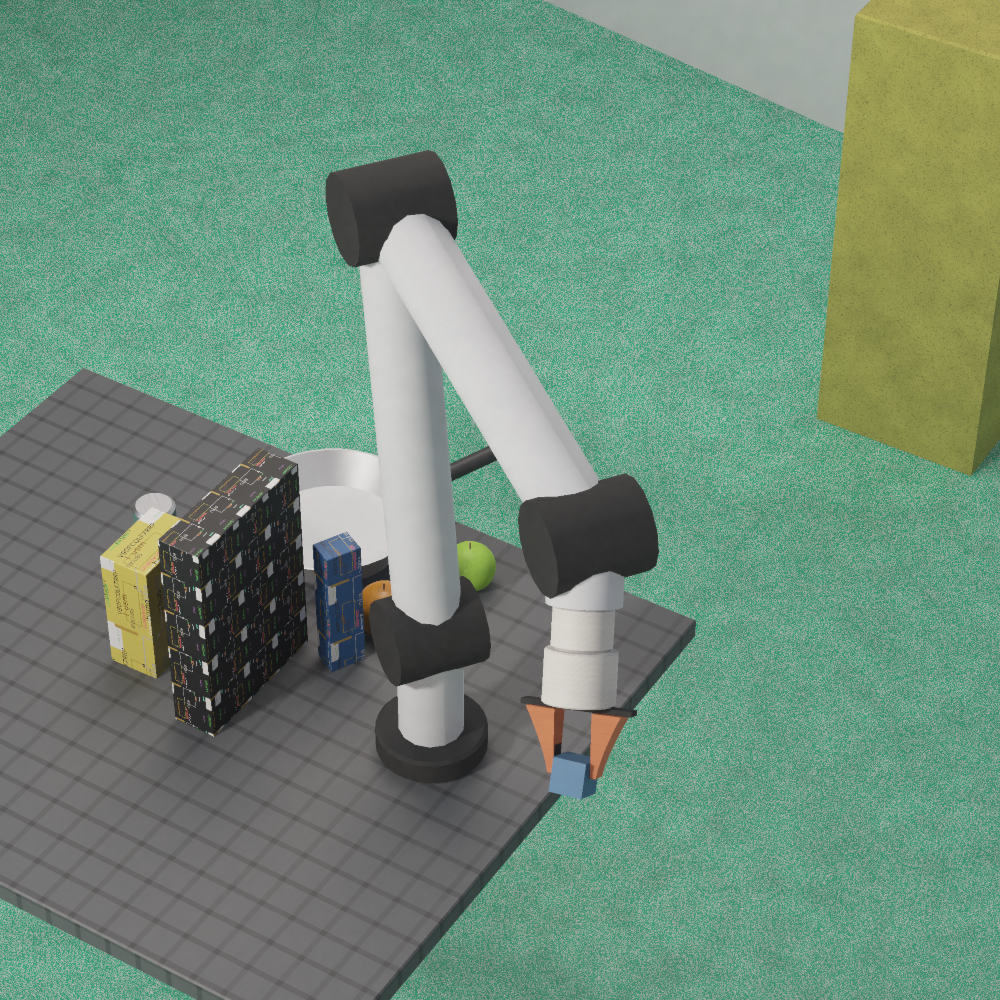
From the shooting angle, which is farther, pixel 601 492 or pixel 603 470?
pixel 603 470

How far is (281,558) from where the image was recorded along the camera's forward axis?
3.37 metres

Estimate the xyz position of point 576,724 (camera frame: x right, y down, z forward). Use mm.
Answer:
(91, 268, 3395)

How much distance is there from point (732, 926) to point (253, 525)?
1.18 meters

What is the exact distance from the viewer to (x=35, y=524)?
367.1 centimetres

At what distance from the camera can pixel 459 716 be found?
3.31 m

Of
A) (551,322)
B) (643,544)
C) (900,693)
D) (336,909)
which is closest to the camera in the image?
(643,544)

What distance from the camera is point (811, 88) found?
18.652 feet

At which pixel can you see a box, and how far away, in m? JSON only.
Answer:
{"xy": [234, 590], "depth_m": 3.295}

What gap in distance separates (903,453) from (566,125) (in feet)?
3.87

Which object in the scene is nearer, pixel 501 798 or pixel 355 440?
pixel 501 798

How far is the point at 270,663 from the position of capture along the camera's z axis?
3438mm

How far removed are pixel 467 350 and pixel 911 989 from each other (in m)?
1.54

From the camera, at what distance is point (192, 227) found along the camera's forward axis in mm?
5433

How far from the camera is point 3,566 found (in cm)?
360.9

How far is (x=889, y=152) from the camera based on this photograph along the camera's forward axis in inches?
180.13

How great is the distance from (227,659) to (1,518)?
499mm

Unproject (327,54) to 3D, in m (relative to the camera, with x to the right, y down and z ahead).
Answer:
(-0.358, -0.926, 5.911)
